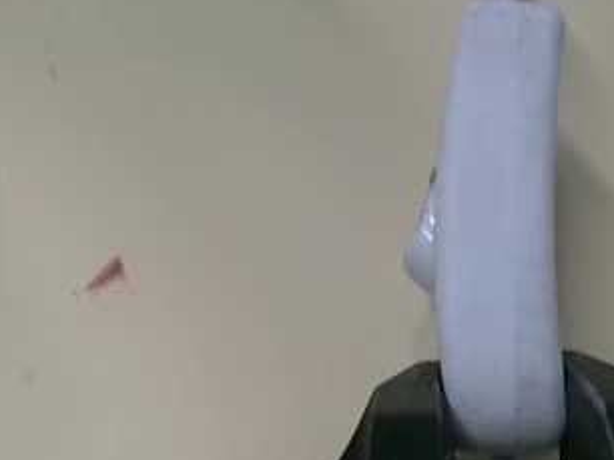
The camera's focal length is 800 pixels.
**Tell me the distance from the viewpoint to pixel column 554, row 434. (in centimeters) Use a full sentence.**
Pixel column 554, row 434 has a depth from the camera of 8.0cm.

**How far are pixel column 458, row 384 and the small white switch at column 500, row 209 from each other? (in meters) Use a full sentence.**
Pixel column 458, row 384 and the small white switch at column 500, row 209 sit about 0.021m from each other.

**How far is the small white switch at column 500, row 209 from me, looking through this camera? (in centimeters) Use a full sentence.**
The camera sees the small white switch at column 500, row 209 at a depth of 8.9cm.

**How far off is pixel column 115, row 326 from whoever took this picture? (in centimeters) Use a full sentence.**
Relative to the camera, pixel column 115, row 326 sits at a depth of 12.6cm.

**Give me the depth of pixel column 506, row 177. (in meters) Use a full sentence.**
Along the camera's viewing axis, pixel column 506, row 177 is 0.090m out.

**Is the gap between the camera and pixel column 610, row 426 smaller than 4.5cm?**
no

